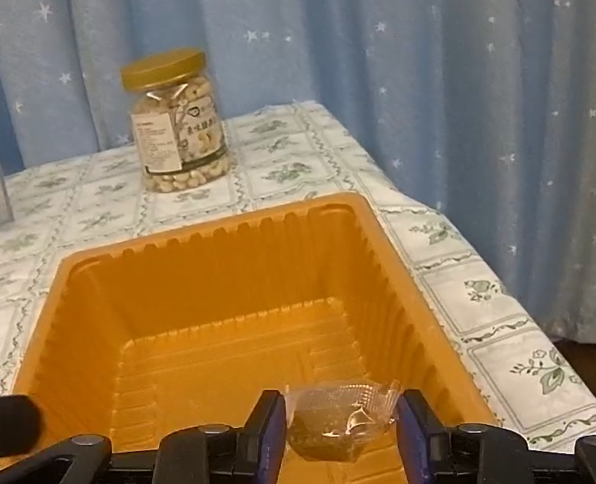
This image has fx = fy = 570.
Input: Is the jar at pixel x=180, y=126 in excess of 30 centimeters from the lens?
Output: yes
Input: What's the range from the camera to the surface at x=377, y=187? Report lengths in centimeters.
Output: 53.1 centimeters
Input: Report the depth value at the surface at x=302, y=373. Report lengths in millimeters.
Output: 336 millimeters
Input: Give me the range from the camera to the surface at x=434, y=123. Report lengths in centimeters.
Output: 98.4 centimeters
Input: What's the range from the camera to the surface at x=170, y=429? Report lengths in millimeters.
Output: 310 millimeters
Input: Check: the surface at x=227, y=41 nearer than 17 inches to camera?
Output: no
